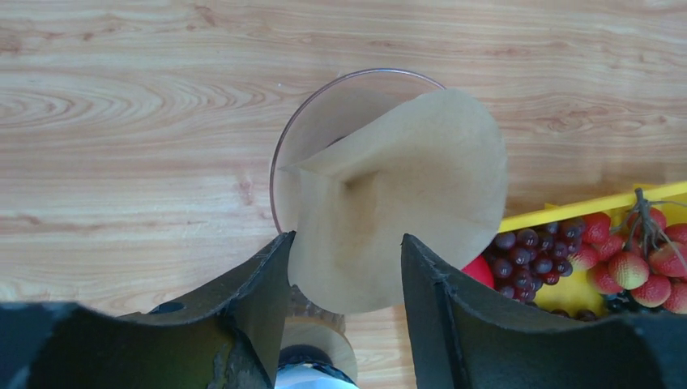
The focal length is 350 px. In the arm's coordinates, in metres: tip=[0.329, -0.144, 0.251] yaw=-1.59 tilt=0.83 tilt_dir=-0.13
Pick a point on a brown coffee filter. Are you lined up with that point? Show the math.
Brown coffee filter: at (406, 179)
Going straight down, the gripper lands at: (345, 237)
Error right in the picture ≈ 0.027 m
Error up in the picture ≈ 0.026 m
Picture right, in the arm's axes = (cos(yaw), sin(yaw)) = (cos(-1.59), sin(-1.59)) = (-0.019, -1.000)
Picture up, in the arm's axes = (-sin(yaw), cos(yaw)) = (1.000, -0.019)
Move = error right · picture right + error up · picture up = 0.027 · (-0.019, -1.000) + 0.026 · (1.000, -0.019) = (0.025, -0.027) m
New position = tip + move = (0.329, -0.144) + (0.025, -0.027) = (0.354, -0.171) m
Length of the move = √(0.025² + (-0.027)²) = 0.037 m
Lined up (within 0.02 m)? 0.037 ≥ 0.02, so no
